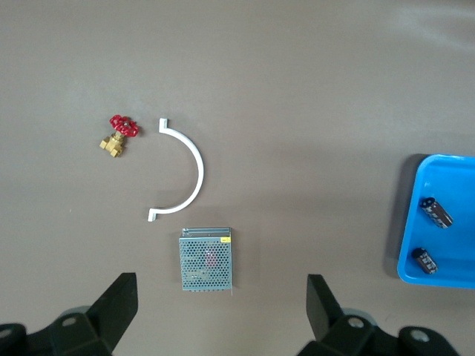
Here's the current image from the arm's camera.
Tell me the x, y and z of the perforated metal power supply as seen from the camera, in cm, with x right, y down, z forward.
(-6.6, 12.5, 54.8)

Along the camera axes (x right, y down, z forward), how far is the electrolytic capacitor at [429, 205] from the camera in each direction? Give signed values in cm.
(36.9, 4.8, 55.6)

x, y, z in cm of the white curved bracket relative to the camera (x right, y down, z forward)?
(-14.1, -9.9, 52.1)

